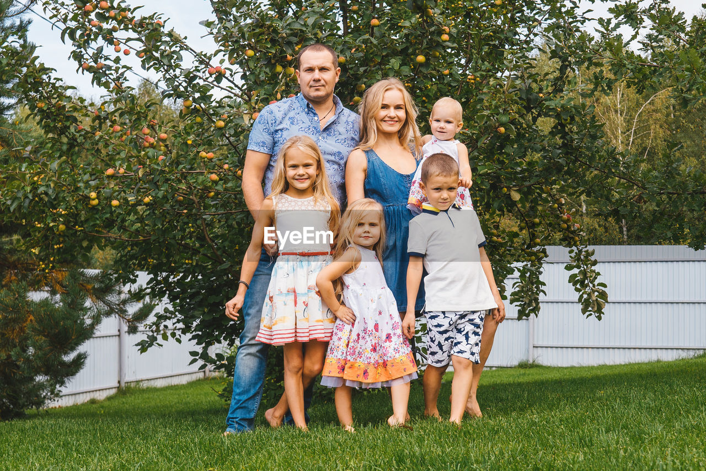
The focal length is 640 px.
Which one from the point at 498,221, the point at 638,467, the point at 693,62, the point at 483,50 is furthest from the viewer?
the point at 498,221

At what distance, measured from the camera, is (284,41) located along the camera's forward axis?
426cm

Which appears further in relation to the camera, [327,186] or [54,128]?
[54,128]

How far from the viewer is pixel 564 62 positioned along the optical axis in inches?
197

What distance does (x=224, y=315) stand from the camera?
5207mm

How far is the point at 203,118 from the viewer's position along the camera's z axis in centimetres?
478

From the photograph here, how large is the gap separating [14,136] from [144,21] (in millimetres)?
2929

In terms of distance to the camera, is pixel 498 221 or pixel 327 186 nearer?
pixel 327 186

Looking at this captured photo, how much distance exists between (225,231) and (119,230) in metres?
0.89

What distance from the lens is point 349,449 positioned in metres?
2.63

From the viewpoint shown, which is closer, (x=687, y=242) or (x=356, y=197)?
(x=356, y=197)

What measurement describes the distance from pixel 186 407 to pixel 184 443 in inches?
239

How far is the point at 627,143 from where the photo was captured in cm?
2258

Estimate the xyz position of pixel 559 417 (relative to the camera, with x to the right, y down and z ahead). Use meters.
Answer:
(1.02, 0.90, 3.17)

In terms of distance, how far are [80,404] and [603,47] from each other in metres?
9.69

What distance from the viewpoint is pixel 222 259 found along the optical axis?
195 inches

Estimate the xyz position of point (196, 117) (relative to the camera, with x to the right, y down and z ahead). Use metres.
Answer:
(-1.13, -0.85, 4.66)

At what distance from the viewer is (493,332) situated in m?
3.60

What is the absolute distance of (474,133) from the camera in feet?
14.4

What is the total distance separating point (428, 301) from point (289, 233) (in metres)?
0.79

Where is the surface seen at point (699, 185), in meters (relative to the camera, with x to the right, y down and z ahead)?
(2.67, -0.39, 4.95)

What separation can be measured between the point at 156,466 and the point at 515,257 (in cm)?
410

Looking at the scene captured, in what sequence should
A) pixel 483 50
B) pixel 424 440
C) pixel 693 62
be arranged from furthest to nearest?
pixel 483 50, pixel 693 62, pixel 424 440
